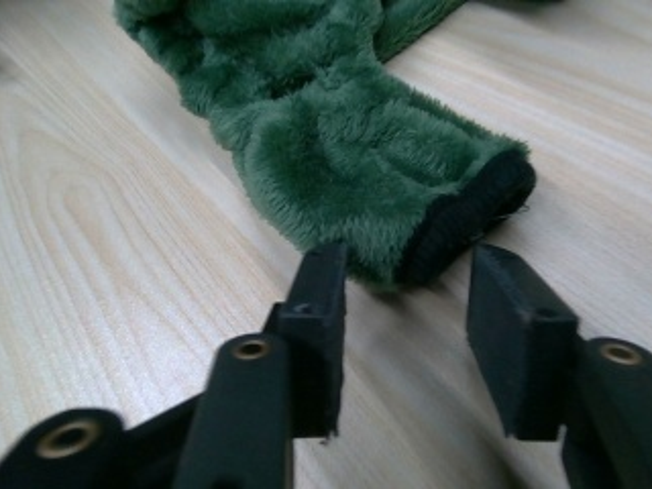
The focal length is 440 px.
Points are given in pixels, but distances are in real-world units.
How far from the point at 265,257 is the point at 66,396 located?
0.07 metres

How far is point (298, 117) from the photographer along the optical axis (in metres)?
0.12

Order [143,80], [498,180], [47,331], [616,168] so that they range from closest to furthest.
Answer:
1. [498,180]
2. [616,168]
3. [47,331]
4. [143,80]

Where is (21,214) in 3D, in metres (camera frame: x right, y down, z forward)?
(-0.116, -0.011, 0.179)

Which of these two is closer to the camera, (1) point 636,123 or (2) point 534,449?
(2) point 534,449

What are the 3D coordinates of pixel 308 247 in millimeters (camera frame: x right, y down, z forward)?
(-4, 1, 103)

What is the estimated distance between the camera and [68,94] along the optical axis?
21.3 centimetres

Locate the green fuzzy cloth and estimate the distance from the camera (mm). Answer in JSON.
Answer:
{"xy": [341, 131], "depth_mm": 119}

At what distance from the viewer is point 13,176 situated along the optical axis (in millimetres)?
193

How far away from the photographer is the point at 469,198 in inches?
3.75

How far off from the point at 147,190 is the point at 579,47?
16.4 cm

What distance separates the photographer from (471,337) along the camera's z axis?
107 millimetres

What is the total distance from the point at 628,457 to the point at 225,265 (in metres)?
0.12

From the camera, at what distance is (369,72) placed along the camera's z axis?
0.14 meters

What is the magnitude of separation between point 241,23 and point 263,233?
0.07m

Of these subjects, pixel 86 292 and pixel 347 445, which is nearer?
pixel 347 445

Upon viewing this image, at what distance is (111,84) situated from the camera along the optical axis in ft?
0.68

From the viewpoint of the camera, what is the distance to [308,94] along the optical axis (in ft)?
0.43
